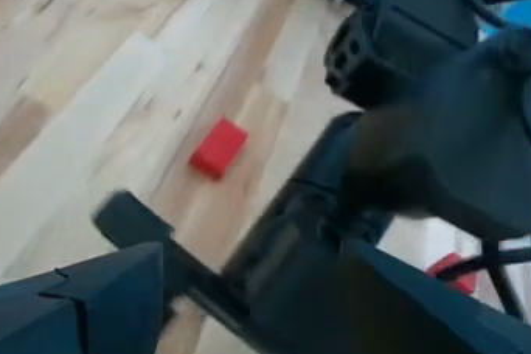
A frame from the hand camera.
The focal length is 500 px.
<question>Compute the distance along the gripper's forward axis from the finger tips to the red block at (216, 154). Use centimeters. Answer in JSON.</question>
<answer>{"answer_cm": 31.2}</answer>
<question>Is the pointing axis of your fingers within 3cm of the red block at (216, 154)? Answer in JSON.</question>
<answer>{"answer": false}</answer>
